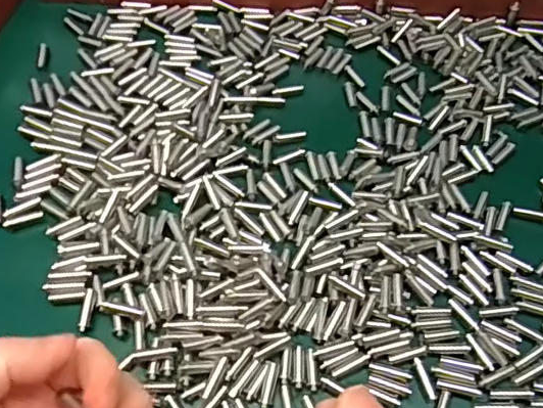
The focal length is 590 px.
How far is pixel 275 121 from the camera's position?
372 mm

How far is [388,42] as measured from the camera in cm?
40.8

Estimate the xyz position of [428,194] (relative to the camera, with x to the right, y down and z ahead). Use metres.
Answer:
(0.091, -0.005, 0.337)

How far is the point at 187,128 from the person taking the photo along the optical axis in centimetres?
36.7

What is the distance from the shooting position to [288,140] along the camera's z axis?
1.191 ft

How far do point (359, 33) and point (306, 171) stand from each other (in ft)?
0.40

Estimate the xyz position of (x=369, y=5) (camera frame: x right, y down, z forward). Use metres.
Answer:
(0.070, -0.141, 0.417)

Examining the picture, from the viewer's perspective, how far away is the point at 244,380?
0.929ft

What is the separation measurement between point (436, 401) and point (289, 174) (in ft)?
0.49

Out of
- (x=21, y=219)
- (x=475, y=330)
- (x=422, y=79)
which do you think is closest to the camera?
(x=475, y=330)

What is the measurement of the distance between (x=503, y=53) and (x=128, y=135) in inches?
10.11

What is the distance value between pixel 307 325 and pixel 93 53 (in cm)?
23.9

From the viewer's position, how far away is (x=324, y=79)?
0.39 meters

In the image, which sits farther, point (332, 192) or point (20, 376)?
point (332, 192)

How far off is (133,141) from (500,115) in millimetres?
231

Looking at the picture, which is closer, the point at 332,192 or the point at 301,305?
the point at 301,305

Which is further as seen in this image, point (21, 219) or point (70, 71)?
point (70, 71)

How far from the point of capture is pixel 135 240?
0.32 metres

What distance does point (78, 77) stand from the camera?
1.292ft

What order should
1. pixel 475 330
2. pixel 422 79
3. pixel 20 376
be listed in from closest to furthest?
1. pixel 20 376
2. pixel 475 330
3. pixel 422 79

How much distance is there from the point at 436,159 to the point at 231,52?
0.16 metres

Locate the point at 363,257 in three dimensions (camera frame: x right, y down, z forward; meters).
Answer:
(0.050, 0.029, 0.316)

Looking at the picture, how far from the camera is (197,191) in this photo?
33.7 cm
